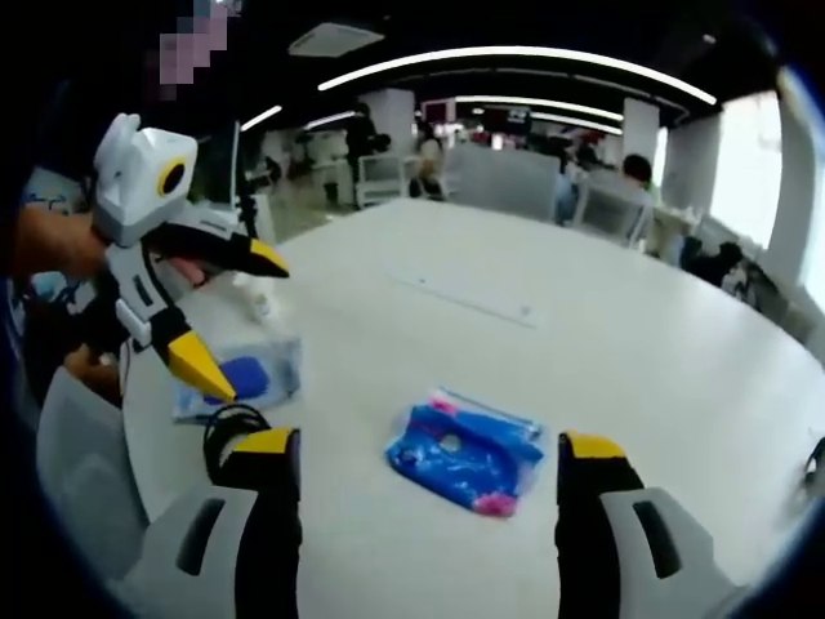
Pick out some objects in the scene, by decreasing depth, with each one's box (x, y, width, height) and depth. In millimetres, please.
- white office chair: [572, 175, 80, 73], 1242 mm
- white bottle: [233, 273, 40, 51], 378 mm
- blue plastic packet: [173, 339, 127, 84], 305 mm
- blue plastic packet: [387, 389, 157, 128], 219 mm

